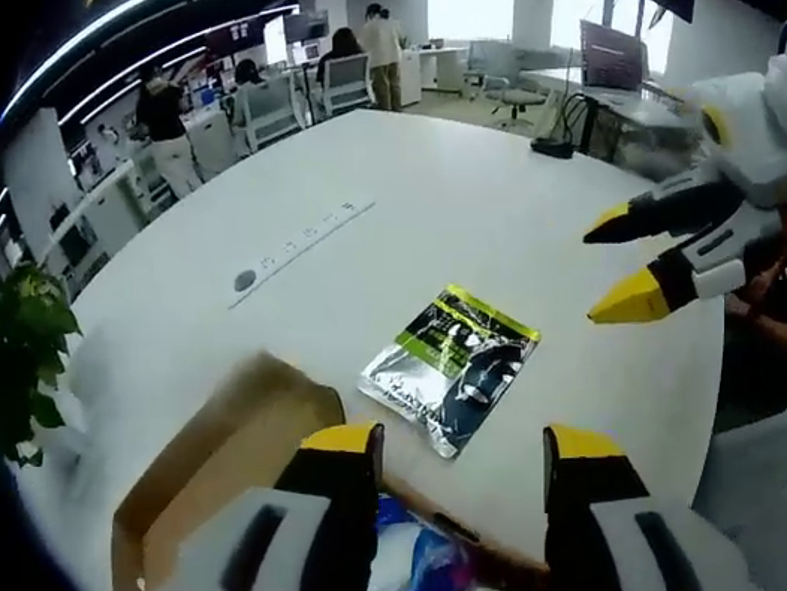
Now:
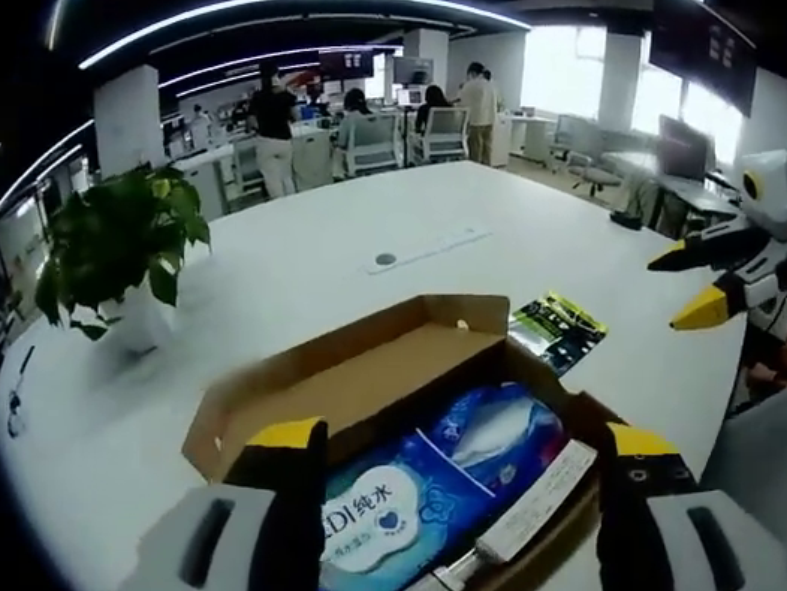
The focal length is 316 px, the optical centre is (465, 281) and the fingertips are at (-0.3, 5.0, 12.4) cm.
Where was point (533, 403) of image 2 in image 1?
[419, 530]
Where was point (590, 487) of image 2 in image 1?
out of view
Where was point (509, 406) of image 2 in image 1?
[383, 541]
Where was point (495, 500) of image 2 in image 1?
out of view
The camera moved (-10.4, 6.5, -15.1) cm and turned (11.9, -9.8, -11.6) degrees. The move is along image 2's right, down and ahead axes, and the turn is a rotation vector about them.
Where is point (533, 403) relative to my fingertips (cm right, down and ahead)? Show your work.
Same point in image 1: (419, 530)
Lens distortion: too large to triangulate
Depth by eye ≈ 27.2 cm
Right of the camera ≈ 6.2 cm
Down from the camera ≈ 11.2 cm
From the fingertips = (right, down, depth) - fingertips = (6.2, 11.2, 27.2) - (-0.3, 5.0, 12.4) = (6.5, 6.2, 14.8) cm
If I closed now, would that point be between the fingertips? no
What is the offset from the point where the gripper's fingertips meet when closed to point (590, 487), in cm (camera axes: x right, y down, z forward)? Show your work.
Same point in image 1: out of view, so can't triangulate
Depth by eye ≈ 18.8 cm
Right of the camera ≈ 9.4 cm
Down from the camera ≈ 15.5 cm
From the fingertips = (right, down, depth) - fingertips = (9.4, 15.5, 18.8) - (-0.3, 5.0, 12.4) = (9.7, 10.5, 6.4) cm
If I closed now, would that point be between the fingertips? no
